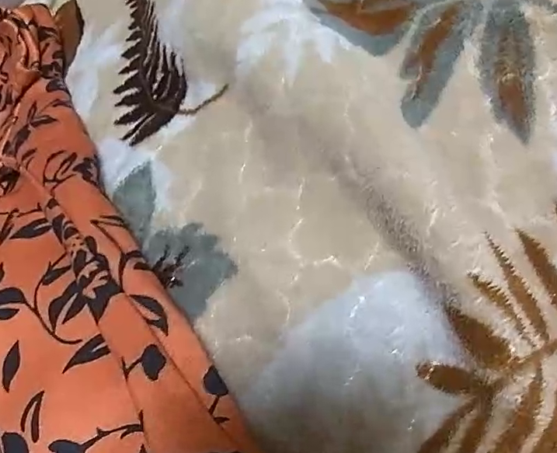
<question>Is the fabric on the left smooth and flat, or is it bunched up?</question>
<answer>Bunched and creased</answer>
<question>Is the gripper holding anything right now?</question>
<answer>No gripper can be clearly seen, so I can't tell whether it is holding anything.</answer>
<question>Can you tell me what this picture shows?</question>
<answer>Orange fabric with a black leaf print lies on the left beside a plush beige fabric patterned with large leaves in brown, grey-green and white.</answer>
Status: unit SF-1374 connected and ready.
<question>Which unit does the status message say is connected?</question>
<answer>SF-1374</answer>
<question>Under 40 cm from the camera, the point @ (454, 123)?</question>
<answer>Yes.</answer>
